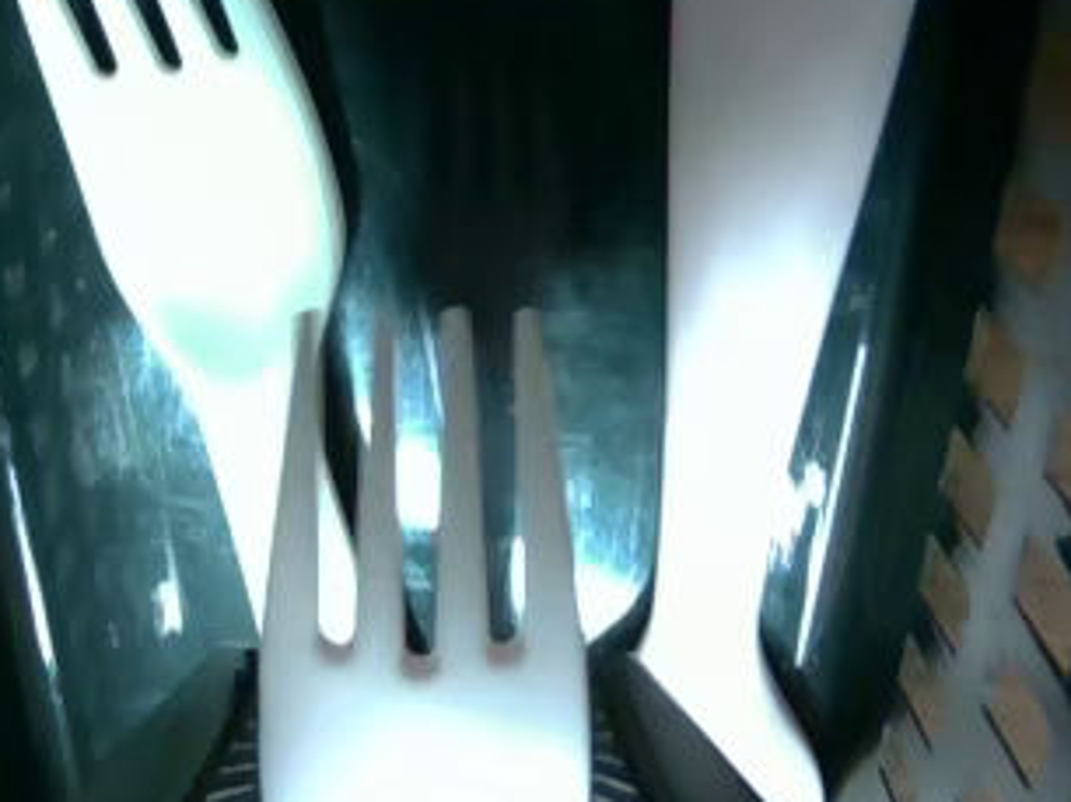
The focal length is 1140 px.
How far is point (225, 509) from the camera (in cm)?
13.4
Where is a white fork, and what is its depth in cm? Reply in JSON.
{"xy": [425, 768], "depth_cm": 8.7}
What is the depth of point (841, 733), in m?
0.134
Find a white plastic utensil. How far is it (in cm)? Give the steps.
Pixel: (194, 134)
Edge pixels: (99, 233), (327, 156)
Size in the image = √((327 - 99)² + (233 - 156)²) = 241 px
Real size ≈ 2.5 cm
Distance from the camera = focal length × real size / size in the image = 1140 × 2.5 / 241 = 11.8 cm
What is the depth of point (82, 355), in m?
0.129
